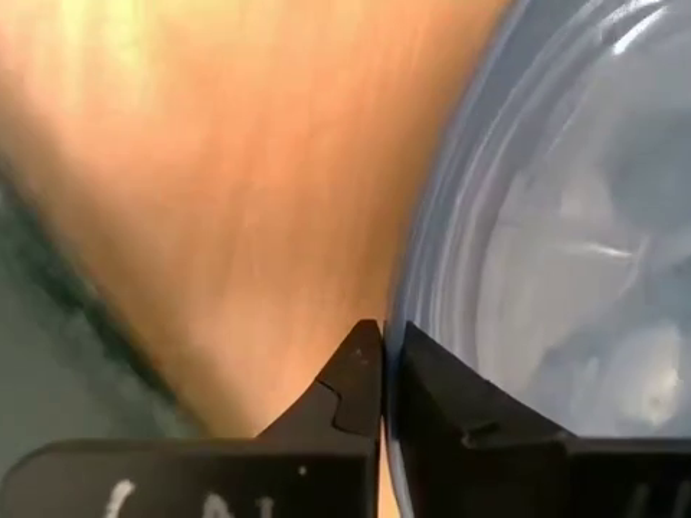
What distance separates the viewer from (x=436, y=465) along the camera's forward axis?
0.067 meters

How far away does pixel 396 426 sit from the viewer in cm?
9.0

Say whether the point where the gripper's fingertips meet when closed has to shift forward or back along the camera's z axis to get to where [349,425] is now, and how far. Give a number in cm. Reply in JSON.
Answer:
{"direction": "back", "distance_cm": 5.0}

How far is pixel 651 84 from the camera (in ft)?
0.370

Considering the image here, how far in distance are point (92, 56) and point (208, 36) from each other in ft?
0.085

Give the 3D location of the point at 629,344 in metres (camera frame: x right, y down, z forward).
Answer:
(0.079, 0.024, 0.129)

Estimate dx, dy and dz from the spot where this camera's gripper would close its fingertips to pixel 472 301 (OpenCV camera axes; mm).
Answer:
(24, -9, 11)

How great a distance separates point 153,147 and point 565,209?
10.3cm

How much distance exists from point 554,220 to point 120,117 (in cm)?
10.9

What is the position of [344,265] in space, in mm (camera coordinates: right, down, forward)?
(0, 2, 132)

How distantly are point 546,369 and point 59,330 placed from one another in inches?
5.10

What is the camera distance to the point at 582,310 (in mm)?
125

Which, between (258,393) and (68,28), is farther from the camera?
(258,393)

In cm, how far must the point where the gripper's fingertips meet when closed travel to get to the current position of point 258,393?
4.7

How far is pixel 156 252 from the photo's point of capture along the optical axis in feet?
0.380

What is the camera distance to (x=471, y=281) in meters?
0.120

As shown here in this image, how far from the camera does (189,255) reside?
0.388 feet

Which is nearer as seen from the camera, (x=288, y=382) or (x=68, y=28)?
(x=68, y=28)

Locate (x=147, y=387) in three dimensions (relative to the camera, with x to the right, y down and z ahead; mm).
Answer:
(-54, 35, 125)

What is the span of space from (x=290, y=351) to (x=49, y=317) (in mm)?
62

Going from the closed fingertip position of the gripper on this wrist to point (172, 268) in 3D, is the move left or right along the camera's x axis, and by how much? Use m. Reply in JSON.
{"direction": "left", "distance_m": 0.053}

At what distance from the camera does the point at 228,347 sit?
0.422 ft

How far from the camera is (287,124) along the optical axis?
0.117 m
